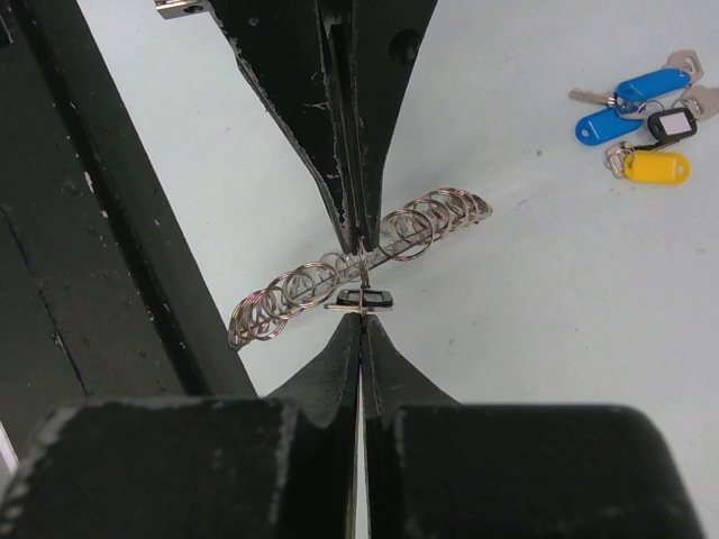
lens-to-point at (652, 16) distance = 30.7 cm
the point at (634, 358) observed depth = 30.3 cm
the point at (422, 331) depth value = 30.0 cm
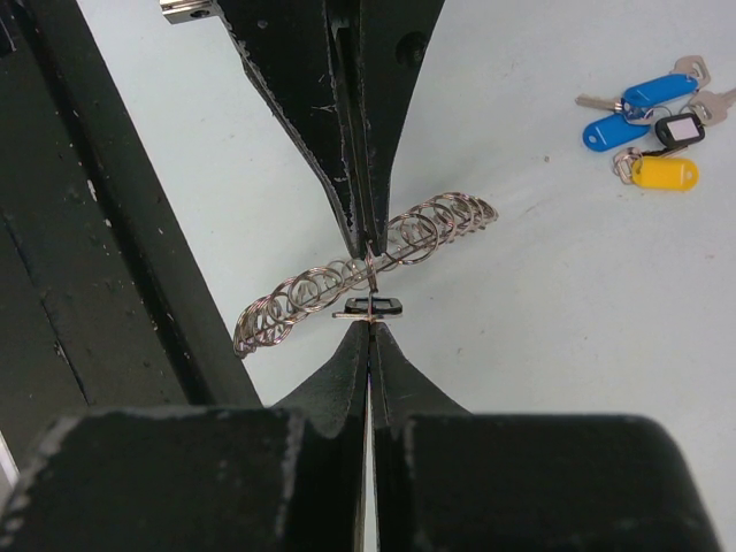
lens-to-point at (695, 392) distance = 30.6 cm
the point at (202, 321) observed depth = 30.5 cm
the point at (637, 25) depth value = 31.3 cm
